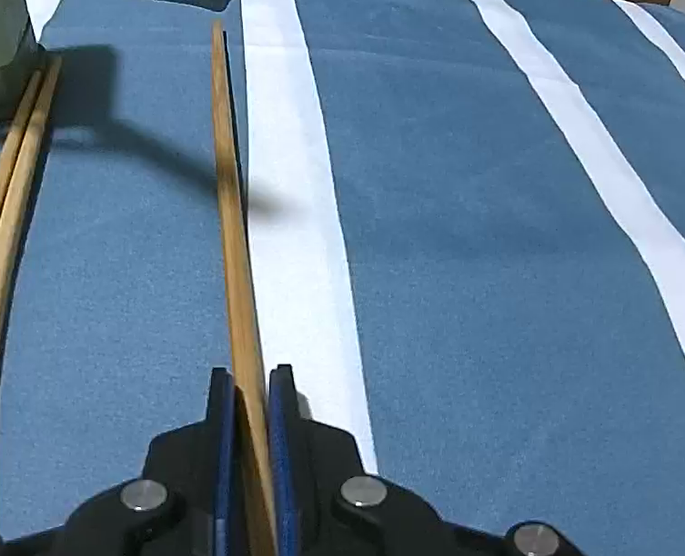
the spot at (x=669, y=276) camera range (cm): 17.6
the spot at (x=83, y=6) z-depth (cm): 25.5
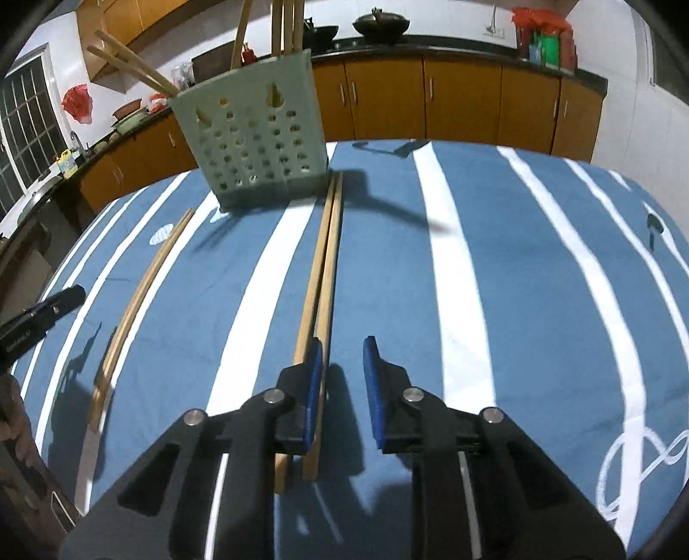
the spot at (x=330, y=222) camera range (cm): 21.8
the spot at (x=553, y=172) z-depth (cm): 25.7
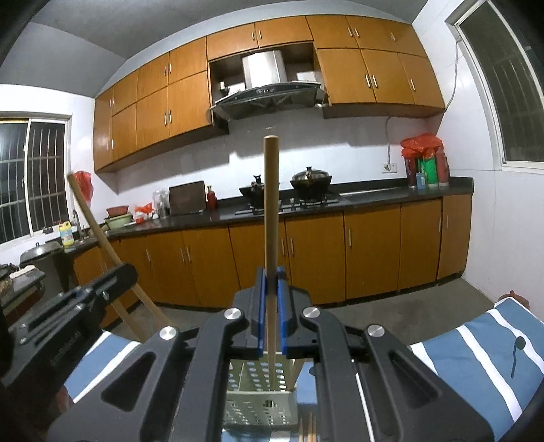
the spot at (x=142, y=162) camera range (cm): 203.7
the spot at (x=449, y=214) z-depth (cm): 114.4
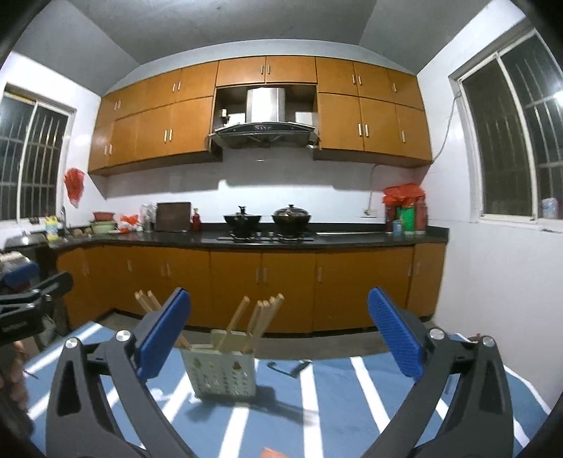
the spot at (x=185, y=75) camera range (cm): 158.8
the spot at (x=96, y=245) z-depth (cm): 143.7
